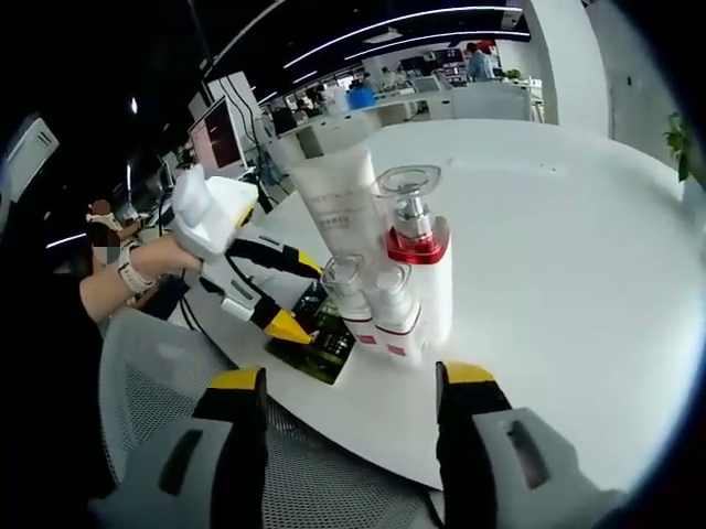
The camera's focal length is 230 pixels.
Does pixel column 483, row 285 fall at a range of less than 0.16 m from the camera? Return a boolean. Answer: False
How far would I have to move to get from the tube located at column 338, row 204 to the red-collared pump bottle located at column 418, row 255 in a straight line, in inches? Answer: 2.3 in.
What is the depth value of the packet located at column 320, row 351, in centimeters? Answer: 24.6 cm.
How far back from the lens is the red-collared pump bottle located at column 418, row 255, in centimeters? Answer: 13.3 cm.
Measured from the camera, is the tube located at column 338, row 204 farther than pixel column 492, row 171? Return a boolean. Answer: False
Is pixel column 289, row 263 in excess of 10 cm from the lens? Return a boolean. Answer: True
